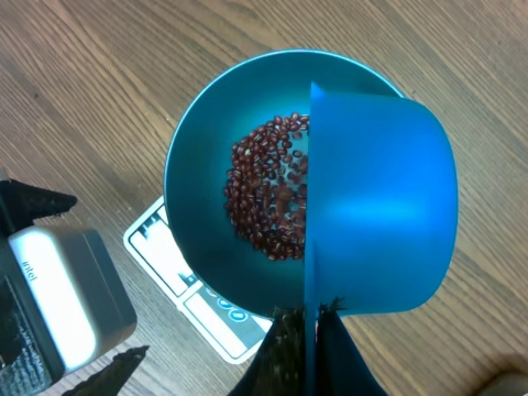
Query: Need to align with the blue bowl near 260,89: what's my horizontal and vertical correction? Round it.
Result: Left: 4 centimetres, up: 4 centimetres.
Query: How far laterally do the gripper fingers have to travel to be aligned with the white scale near 233,329? Round it.
Result: Left: 7 centimetres.
Query: How far must the jaws travel forward to reach the level of the white scale near 233,329? Round it.
Result: About 16 centimetres.
Query: Moving forward 8 centimetres along where it's aimed, does the hand stay short of the blue bowl near 260,89?
Result: Yep.
